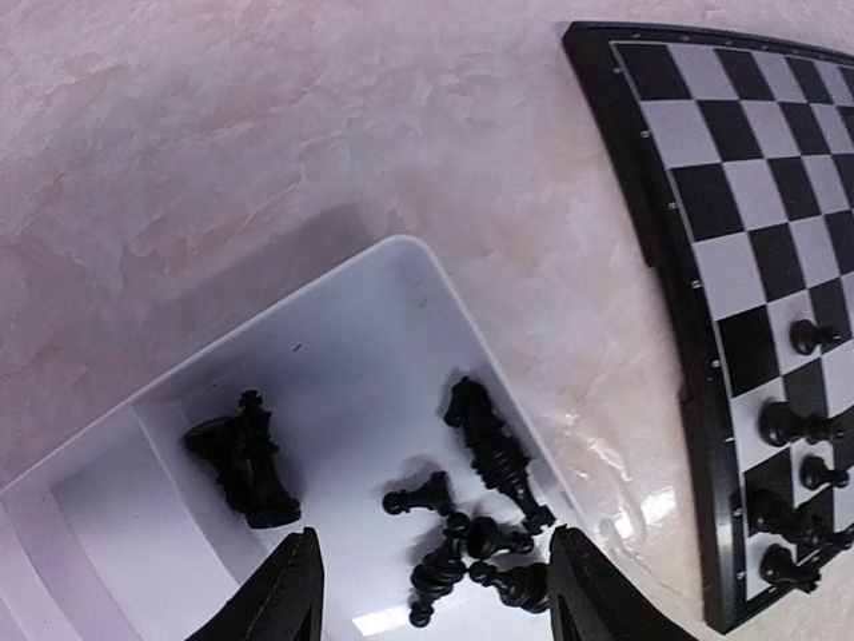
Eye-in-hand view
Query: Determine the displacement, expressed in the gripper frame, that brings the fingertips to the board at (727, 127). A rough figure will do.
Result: Head 14 centimetres right, 9 centimetres up and 13 centimetres forward.
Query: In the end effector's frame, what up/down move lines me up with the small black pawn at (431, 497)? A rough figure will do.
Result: The TCP, moving up or down in the gripper frame to center on the small black pawn at (431, 497), needs to go 3 centimetres down.
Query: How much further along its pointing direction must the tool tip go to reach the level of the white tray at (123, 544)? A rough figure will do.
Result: 3 centimetres forward.
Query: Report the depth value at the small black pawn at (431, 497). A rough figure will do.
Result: The depth is 15 centimetres.
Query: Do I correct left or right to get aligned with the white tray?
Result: Pretty sure it's left.
